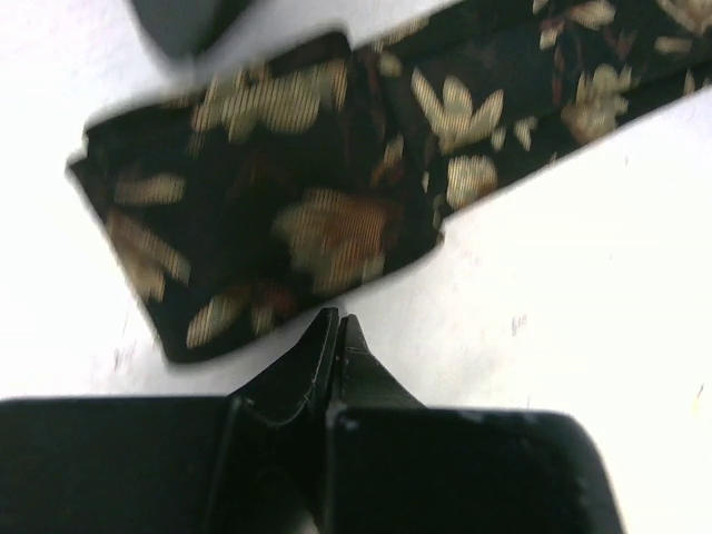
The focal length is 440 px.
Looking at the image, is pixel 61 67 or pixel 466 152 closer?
pixel 61 67

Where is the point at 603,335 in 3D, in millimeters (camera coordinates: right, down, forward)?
(105, 27, 183)

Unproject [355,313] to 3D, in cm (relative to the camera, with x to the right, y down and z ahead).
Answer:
(0.1, 1.4, 15.3)

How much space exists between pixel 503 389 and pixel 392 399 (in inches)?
4.39

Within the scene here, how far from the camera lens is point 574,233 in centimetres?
17.5

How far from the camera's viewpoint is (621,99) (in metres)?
0.17

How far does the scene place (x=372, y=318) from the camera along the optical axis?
155mm

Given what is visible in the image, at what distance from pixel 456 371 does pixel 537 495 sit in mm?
141

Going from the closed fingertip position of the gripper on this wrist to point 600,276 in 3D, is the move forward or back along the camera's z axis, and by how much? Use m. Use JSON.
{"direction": "forward", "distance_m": 0.031}

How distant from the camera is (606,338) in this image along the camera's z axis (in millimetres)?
184

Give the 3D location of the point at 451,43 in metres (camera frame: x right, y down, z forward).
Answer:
(0.033, -0.077, 0.147)

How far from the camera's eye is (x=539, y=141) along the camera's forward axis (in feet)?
0.53

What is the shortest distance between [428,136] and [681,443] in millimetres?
187

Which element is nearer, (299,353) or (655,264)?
(299,353)

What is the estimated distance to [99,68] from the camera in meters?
0.13

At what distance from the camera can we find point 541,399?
0.18m

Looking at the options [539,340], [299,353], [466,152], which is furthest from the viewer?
[539,340]

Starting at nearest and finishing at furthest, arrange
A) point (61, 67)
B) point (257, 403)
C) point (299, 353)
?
point (257, 403) < point (299, 353) < point (61, 67)

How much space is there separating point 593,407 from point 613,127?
11.6 cm

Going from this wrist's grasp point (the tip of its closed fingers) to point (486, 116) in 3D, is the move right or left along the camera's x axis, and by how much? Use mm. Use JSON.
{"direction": "right", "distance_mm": 51}

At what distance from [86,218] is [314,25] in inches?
3.68

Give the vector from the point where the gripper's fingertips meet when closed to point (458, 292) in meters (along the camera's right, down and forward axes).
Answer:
(0.044, -0.010, 0.014)

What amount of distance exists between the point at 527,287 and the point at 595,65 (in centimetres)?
8.6

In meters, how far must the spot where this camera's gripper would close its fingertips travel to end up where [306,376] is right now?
0.06

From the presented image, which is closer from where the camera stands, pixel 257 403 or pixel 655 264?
pixel 257 403

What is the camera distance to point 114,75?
5.01 inches

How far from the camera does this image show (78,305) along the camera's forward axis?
0.426 ft
